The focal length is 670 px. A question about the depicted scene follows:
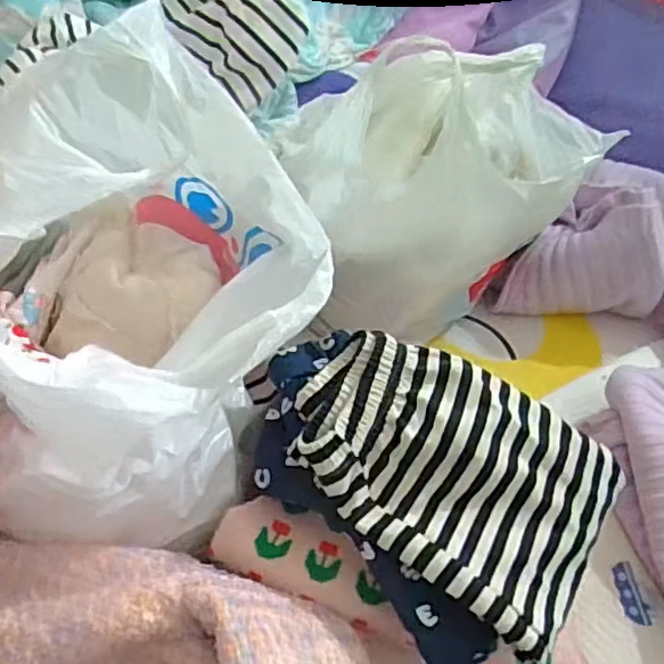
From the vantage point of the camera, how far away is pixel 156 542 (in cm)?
47.4

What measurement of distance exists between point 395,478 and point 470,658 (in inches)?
4.84

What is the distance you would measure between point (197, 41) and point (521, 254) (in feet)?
1.34

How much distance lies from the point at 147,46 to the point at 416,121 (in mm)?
236

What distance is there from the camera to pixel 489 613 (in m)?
0.42

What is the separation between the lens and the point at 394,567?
0.44 m

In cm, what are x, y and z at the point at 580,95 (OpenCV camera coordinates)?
(33.5, -31.9, 89.6)

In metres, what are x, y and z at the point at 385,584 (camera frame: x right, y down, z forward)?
(0.036, 0.170, 0.447)

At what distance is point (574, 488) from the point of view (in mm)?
477

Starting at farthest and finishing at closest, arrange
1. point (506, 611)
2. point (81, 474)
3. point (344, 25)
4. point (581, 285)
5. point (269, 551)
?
point (344, 25) > point (581, 285) > point (269, 551) > point (506, 611) > point (81, 474)

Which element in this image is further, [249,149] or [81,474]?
[249,149]

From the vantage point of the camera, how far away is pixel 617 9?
859 millimetres

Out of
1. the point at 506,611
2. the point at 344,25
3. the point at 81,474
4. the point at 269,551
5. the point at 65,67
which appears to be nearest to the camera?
the point at 81,474

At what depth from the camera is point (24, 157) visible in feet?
1.44

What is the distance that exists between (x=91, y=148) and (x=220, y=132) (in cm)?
14.5

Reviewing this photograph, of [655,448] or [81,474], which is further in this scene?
[655,448]

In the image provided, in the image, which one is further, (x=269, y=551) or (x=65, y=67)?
(x=65, y=67)

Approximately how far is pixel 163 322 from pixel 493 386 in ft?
0.82

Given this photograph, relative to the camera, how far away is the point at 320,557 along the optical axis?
48.8cm

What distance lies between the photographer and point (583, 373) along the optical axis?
67.5 centimetres

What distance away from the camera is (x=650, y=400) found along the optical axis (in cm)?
60.2

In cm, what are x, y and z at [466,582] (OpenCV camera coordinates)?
(8.6, 16.0, 42.5)

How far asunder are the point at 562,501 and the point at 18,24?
74.3cm
